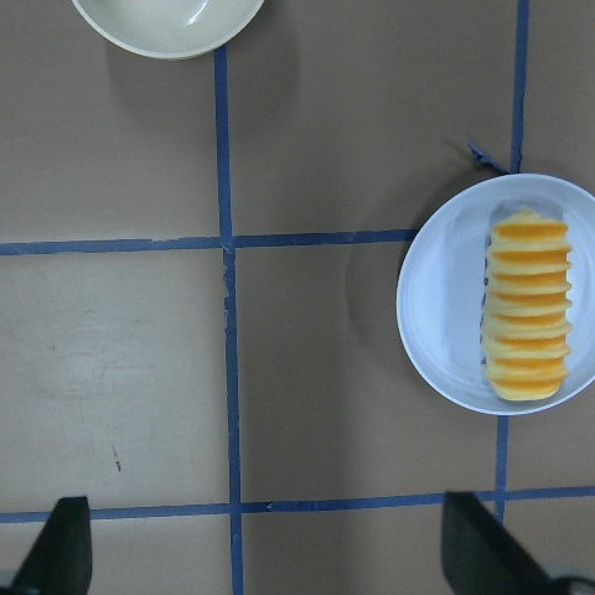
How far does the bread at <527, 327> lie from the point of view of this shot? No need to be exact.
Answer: 45 cm
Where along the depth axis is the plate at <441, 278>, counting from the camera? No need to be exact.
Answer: 49 cm
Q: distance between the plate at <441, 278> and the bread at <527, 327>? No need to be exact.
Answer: 8 cm
